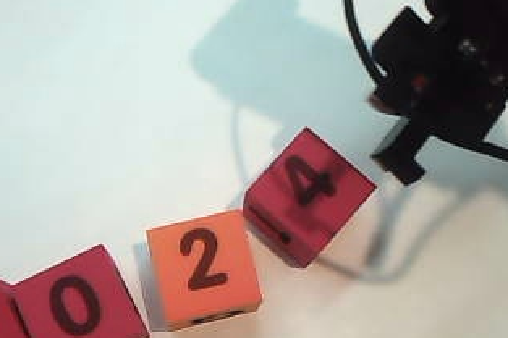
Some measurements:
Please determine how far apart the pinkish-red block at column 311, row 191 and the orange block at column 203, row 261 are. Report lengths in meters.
Around 0.068 meters
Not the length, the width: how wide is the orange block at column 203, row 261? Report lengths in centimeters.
Around 4.9 centimeters
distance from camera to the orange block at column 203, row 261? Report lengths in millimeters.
Around 379 millimeters
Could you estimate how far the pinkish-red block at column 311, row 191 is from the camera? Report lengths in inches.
Around 15.2 inches
